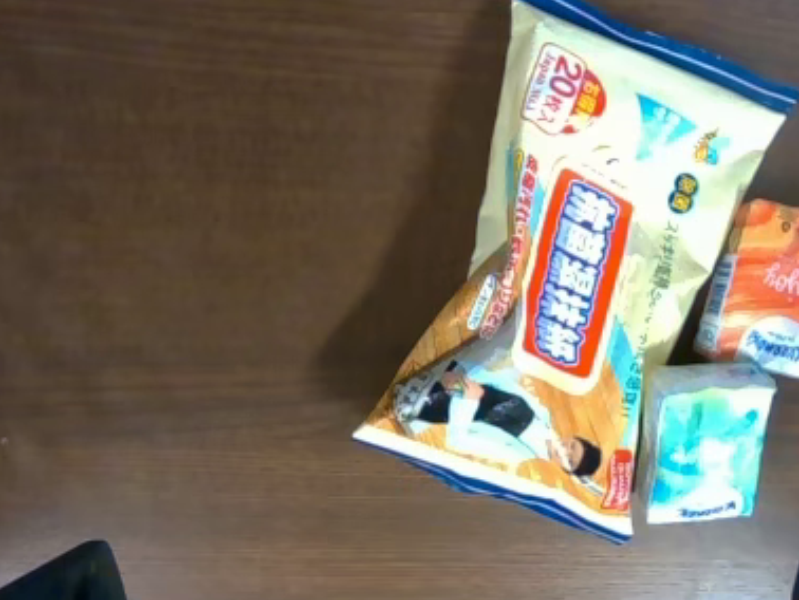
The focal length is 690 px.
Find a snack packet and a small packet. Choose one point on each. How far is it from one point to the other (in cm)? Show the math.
Snack packet: pixel (639, 123), depth ≈ 30.0 cm
Small packet: pixel (789, 248), depth ≈ 31.3 cm
Offset in the image plane ≈ 8.9 cm
Depth offset = 31.3 − 30.0 = 1.3 cm
Straight-line distance = √(offset in the image plane² + depth offset²) = √(8.9² + 1.3²) = 9.0 cm
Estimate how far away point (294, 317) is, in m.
0.325
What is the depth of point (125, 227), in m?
0.315
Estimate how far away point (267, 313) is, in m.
0.324
